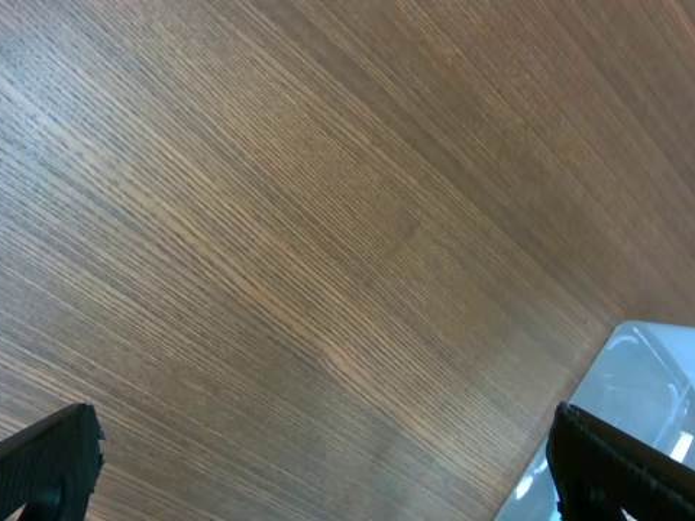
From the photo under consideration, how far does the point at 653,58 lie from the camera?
35.5 cm

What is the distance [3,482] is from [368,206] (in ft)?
0.71

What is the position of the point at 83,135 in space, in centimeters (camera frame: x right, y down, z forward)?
(-11.8, -5.6, 20.4)

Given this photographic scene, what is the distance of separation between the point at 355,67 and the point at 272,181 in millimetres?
79

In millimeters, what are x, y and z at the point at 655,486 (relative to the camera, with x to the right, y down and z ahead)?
(43, 32, 67)

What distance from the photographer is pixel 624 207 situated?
1.142 feet

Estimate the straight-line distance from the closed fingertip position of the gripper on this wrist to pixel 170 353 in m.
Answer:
0.15

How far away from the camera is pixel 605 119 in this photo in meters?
0.34

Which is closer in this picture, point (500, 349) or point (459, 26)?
point (459, 26)

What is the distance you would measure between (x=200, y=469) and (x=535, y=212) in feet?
0.83

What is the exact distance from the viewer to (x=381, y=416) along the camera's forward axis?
0.889 ft

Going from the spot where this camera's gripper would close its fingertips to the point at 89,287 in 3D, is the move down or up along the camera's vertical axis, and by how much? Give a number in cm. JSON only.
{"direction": "up", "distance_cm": 2.2}

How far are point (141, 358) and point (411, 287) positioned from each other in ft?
0.49

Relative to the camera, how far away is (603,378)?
1.132 ft

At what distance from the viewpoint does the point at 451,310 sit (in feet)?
0.95

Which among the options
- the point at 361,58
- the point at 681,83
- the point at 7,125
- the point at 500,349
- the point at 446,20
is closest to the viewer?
the point at 7,125

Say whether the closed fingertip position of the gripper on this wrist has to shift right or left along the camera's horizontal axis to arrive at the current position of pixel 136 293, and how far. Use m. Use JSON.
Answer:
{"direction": "left", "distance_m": 0.093}

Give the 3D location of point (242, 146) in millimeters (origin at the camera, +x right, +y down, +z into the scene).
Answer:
(-53, -57, 233)

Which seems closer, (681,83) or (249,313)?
(249,313)

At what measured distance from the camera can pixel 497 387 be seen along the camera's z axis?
0.31m

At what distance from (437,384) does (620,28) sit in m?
0.28

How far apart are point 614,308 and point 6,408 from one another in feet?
1.23

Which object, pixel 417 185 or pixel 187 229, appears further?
pixel 417 185

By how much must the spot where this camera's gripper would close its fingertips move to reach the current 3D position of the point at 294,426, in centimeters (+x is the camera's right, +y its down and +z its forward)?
(-2.3, 5.5, 15.4)

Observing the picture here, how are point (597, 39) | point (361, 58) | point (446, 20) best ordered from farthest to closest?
point (597, 39) > point (446, 20) > point (361, 58)

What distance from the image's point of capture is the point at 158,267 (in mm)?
219

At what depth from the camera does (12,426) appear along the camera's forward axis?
0.643ft
